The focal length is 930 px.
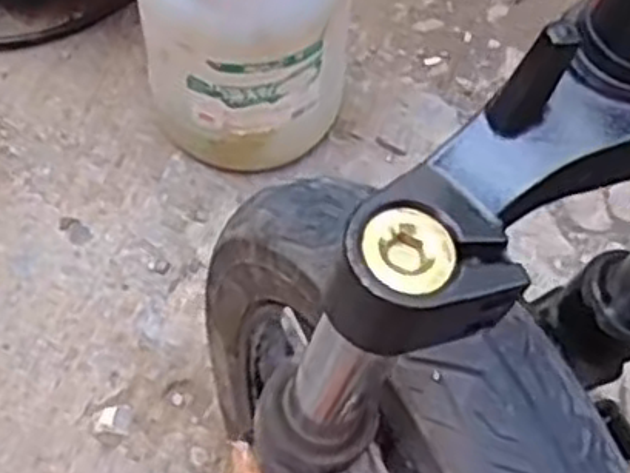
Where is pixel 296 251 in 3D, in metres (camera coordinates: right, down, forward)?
(-0.009, 0.007, 0.435)

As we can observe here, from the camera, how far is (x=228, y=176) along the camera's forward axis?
85.1cm

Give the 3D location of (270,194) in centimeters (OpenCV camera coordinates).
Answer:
(-2.4, -2.2, 49.2)

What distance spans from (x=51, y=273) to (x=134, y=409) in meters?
0.14

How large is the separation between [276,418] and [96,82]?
62.5 centimetres

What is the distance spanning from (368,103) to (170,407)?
348 mm

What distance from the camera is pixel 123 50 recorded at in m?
0.91

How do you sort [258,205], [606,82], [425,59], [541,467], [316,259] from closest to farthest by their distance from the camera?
[606,82] → [541,467] → [316,259] → [258,205] → [425,59]

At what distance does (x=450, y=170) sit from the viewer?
251 millimetres

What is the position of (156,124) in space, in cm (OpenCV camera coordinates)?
(-15.0, -10.6, 86.3)

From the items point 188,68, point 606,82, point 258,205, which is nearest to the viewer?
point 606,82

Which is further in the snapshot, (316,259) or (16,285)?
(16,285)

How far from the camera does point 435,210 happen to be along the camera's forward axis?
0.813 ft

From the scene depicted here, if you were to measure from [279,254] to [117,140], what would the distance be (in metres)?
0.45

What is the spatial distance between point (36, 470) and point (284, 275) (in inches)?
14.35

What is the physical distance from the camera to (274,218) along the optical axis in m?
0.46

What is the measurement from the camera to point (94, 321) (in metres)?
0.77

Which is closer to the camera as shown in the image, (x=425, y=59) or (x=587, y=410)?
(x=587, y=410)

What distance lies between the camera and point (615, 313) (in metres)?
0.39

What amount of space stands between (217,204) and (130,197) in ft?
0.26

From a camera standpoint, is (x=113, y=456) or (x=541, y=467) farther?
(x=113, y=456)

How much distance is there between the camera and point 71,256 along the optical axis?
797 millimetres

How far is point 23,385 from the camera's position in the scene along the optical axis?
0.74 metres
